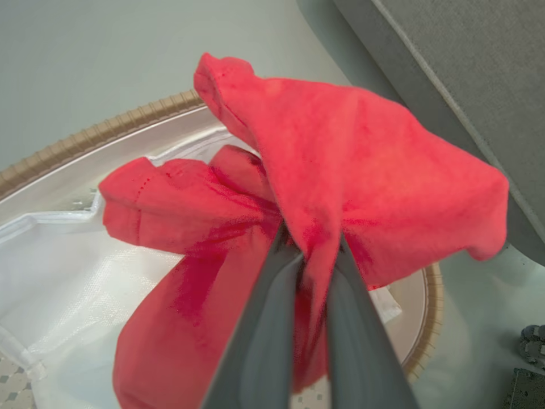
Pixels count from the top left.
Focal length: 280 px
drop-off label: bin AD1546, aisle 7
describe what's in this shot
Two dark gripper fingers are pinching a bunched red cloth over a round, tan-rimmed basket with a whitish plastic liner, with a grey boxy object at the upper right.
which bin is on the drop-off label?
The label says bin AD1546.
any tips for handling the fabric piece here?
Keep a firm pinch on the bunched part and lift it slowly so the loose ends don't snag.
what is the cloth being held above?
It's being held above a round basket with a whitish plastic liner in it.
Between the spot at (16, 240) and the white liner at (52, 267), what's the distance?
They're about 34 millimetres apart.
